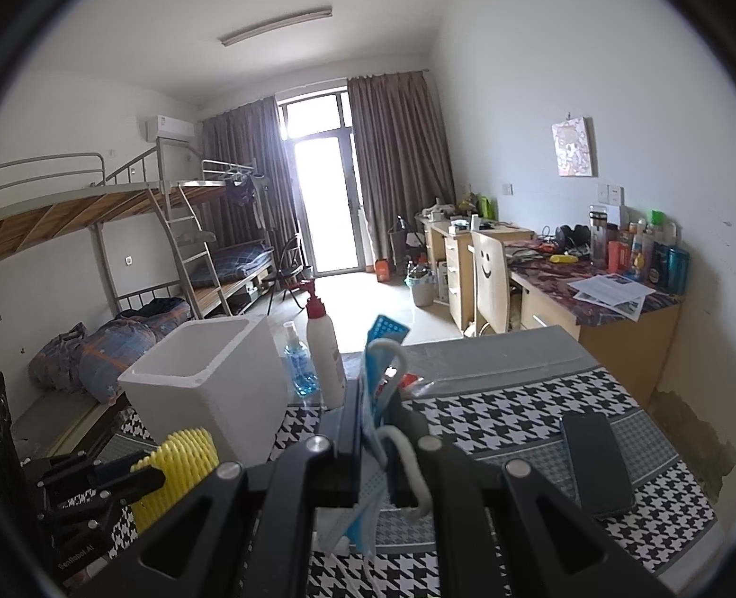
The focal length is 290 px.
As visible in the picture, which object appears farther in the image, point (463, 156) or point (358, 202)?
point (358, 202)

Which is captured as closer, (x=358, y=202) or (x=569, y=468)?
(x=569, y=468)

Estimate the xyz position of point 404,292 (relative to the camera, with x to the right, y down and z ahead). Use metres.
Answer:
(0.385, -0.068, 3.040)

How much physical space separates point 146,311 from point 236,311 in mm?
1197

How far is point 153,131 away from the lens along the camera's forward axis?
222.5 cm

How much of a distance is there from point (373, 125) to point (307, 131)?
926mm

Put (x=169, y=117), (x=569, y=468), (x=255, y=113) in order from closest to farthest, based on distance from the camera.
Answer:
(x=569, y=468) < (x=169, y=117) < (x=255, y=113)

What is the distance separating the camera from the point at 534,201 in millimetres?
1588

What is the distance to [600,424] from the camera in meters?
0.260

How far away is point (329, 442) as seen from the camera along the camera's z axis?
7.5 centimetres

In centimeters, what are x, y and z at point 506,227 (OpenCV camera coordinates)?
(100.5, -53.5, 191.4)

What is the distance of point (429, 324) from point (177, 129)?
12.194ft

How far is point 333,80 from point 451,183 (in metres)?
2.133

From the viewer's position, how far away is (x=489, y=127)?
77.20 inches

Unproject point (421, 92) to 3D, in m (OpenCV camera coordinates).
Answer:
(0.683, -2.720, 3.067)

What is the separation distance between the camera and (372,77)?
301.5 cm

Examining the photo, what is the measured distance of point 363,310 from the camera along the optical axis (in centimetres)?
276.7

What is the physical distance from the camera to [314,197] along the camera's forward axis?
3747mm

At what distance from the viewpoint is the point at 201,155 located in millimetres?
3296

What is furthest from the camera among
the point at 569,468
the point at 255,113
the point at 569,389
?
the point at 255,113

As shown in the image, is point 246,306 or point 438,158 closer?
point 246,306

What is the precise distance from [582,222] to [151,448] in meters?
1.761

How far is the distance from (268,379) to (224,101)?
4.485m
